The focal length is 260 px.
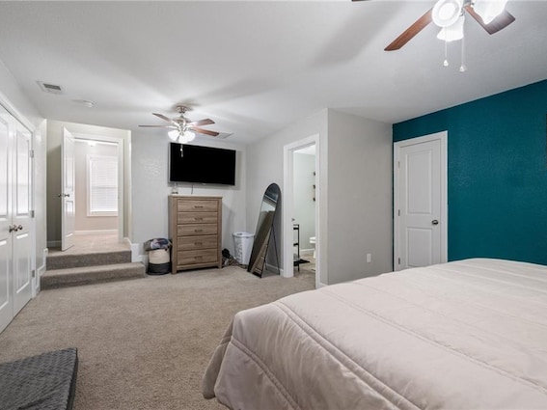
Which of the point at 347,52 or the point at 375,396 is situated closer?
the point at 375,396

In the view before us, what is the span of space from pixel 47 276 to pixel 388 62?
483 centimetres

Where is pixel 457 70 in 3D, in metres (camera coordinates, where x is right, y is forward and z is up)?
(1.78, 2.46, 1.30)

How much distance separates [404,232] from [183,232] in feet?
11.8

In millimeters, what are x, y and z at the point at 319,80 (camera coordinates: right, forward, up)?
(482, 2656, 1290)

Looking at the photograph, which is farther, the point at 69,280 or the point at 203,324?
the point at 69,280

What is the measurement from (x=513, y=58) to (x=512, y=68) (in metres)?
0.21

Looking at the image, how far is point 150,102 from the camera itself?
3242mm

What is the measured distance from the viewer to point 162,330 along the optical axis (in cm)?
235

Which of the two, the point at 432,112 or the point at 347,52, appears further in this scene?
the point at 432,112

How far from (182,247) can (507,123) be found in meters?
4.78

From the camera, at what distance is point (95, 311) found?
279 cm

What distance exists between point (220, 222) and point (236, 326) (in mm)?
3658

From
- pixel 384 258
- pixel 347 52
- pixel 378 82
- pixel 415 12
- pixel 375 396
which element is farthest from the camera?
pixel 384 258

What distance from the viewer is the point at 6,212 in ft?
7.92

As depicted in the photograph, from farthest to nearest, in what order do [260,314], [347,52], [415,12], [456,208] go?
[456,208]
[347,52]
[415,12]
[260,314]

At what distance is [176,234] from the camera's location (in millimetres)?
4368

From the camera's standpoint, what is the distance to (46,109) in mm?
3478

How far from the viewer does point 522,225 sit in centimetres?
275

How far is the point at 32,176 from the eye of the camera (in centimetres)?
312

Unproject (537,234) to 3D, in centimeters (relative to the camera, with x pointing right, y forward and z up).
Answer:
(275, 264, -31)

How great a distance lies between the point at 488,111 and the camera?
3.01 metres

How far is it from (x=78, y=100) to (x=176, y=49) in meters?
1.91
